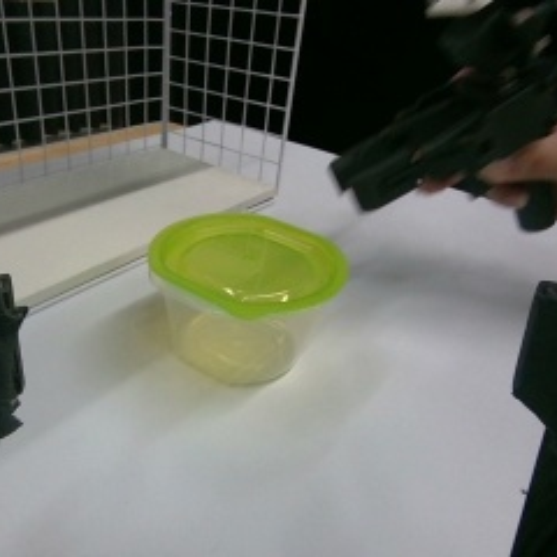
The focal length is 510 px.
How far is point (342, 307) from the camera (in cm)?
35.0
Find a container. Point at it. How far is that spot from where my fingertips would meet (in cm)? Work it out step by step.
Where the fingertips would meet: pixel (263, 312), depth ≈ 11.4 cm
Container: pixel (247, 272), depth ≈ 29.3 cm
Forward = object depth − fingertip depth = 29.3 − 11.4 = 17.9 cm
Right of the fingertips ≈ 0.6 cm
Down from the fingertips ≈ -1.1 cm
Total distance = √(forward² + right² + down²) = √(17.9² + 0.6² + (-1.1)²) = 17.9 cm
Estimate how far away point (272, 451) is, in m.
0.24
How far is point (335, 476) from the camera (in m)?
0.23
